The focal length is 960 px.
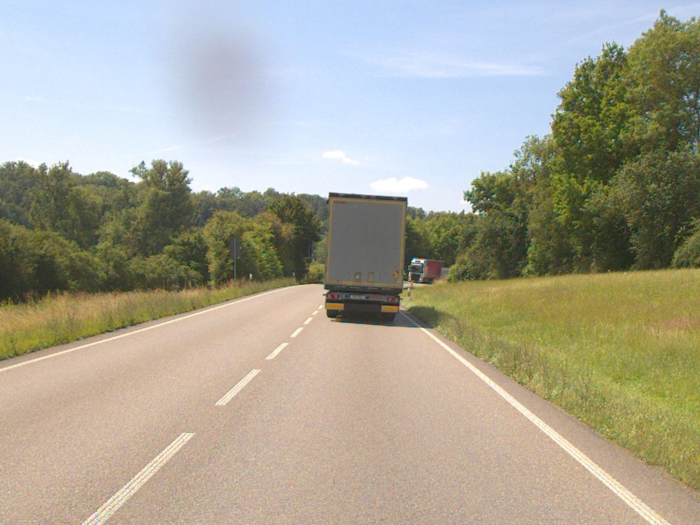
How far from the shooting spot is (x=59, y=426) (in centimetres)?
929

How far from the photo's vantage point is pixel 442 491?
6703 millimetres

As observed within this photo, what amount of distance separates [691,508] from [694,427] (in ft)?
11.2

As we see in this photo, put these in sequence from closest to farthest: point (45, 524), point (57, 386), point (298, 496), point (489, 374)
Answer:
1. point (45, 524)
2. point (298, 496)
3. point (57, 386)
4. point (489, 374)

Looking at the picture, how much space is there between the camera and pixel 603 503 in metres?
6.50

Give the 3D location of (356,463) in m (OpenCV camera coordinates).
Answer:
(0.06, 1.54, 7.71)

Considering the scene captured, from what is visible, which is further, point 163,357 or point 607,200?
point 607,200

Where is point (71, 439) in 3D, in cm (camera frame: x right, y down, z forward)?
(-247, 151, 869)

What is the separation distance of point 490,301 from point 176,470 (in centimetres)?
3545

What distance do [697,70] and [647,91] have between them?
13.0 feet

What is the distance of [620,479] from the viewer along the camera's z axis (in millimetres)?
7218

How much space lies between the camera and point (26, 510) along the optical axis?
632cm

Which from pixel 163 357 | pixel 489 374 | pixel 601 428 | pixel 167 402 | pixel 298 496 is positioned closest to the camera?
pixel 298 496

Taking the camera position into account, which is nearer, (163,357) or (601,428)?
(601,428)

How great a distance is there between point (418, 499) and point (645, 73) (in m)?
67.9

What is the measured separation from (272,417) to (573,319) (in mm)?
16165

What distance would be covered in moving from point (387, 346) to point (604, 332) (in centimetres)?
531

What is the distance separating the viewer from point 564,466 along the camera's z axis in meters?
7.61

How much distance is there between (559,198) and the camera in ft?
255

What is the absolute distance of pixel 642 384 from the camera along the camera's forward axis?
45.1 feet

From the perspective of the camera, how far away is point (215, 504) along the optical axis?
20.9 feet

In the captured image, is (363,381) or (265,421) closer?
(265,421)

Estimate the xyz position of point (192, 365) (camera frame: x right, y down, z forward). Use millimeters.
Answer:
(-2443, 1525, 15060)
